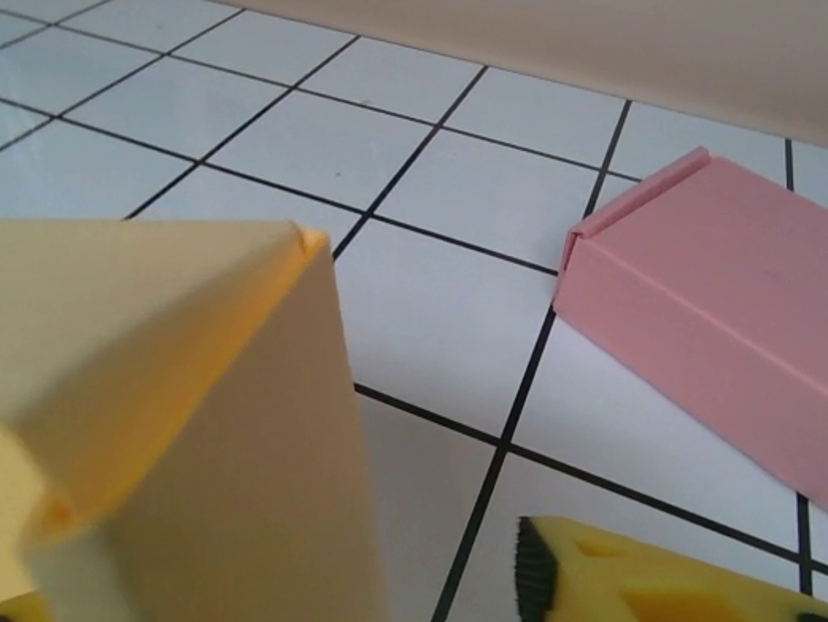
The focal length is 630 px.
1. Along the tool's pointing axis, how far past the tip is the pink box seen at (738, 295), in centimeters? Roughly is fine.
Around 13 cm to go.
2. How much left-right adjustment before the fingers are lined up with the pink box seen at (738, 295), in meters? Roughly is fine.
Something like 0.12 m to the right.
